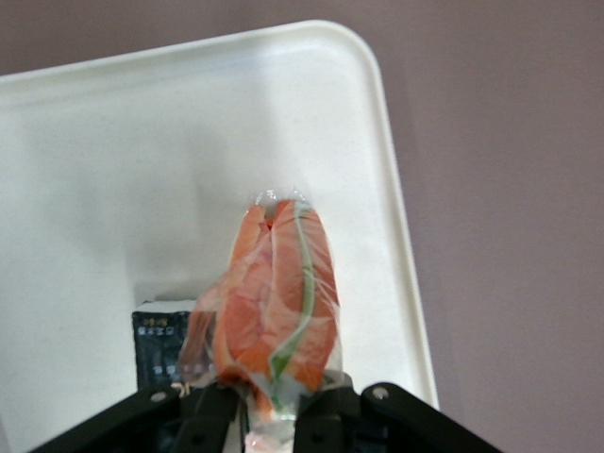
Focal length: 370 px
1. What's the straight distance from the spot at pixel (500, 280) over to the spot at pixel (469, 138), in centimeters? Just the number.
9.0
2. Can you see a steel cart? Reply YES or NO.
NO
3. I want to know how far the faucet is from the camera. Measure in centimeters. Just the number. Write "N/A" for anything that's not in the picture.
N/A
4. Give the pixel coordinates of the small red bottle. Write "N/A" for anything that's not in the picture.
N/A
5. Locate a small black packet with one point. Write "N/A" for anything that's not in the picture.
(159, 348)
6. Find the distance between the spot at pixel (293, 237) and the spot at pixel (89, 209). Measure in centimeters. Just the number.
12.5
